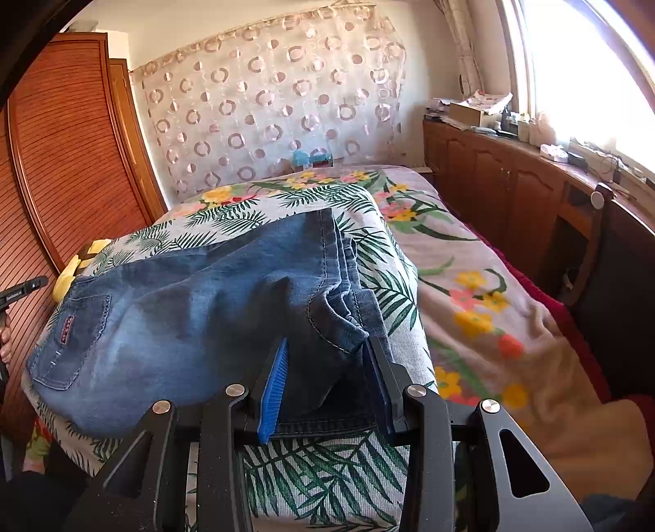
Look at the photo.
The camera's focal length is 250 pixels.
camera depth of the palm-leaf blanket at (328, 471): 0.12 meters
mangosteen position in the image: not in this picture
